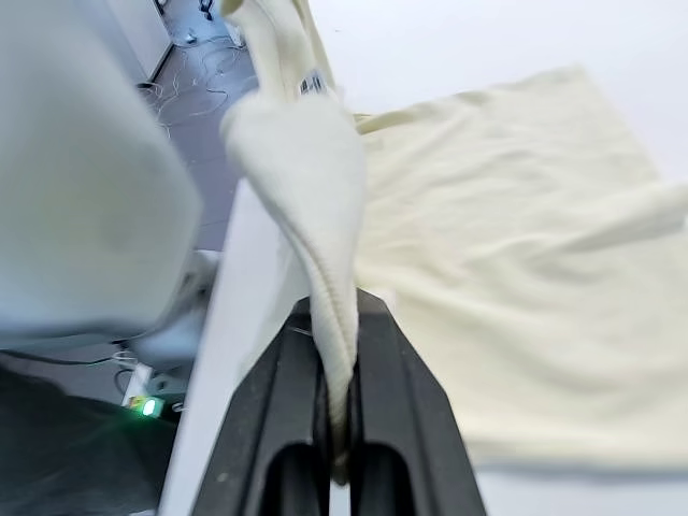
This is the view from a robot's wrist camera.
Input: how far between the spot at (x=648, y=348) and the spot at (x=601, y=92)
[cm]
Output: The spot at (x=601, y=92) lies at a distance from the spot at (x=648, y=348) of about 23.3 centimetres.
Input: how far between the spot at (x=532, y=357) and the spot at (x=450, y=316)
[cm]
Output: The spot at (x=450, y=316) lies at a distance from the spot at (x=532, y=357) of about 4.9 centimetres.
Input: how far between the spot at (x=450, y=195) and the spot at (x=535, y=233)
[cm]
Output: The spot at (x=535, y=233) lies at a distance from the spot at (x=450, y=195) of about 6.9 centimetres.
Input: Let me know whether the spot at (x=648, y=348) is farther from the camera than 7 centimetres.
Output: Yes.
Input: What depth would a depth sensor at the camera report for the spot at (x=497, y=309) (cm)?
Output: Seen from the camera, the spot at (x=497, y=309) lies at a depth of 20.3 centimetres.
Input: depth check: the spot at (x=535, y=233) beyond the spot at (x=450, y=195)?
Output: No.
